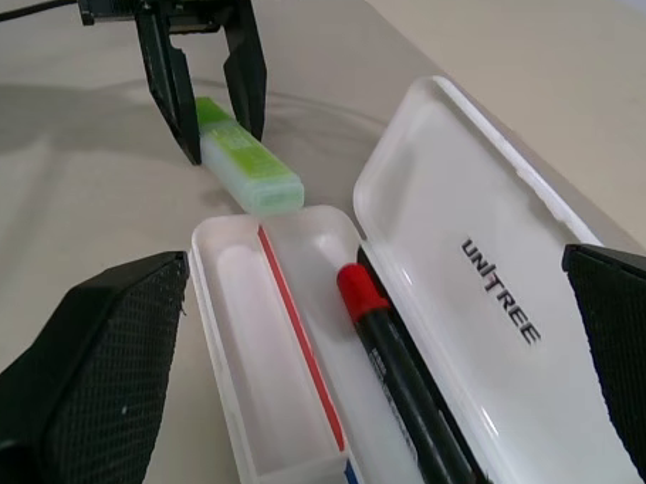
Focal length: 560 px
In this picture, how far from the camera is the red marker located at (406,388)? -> 22.6 centimetres.
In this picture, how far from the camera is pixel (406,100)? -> 26.2 centimetres.
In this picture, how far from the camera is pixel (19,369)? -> 6.5 centimetres.
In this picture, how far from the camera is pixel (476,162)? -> 23.2 centimetres.
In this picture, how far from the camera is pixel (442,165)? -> 25.0 centimetres.
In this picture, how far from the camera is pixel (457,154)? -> 24.2 centimetres.
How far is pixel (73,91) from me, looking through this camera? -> 37.7 centimetres.
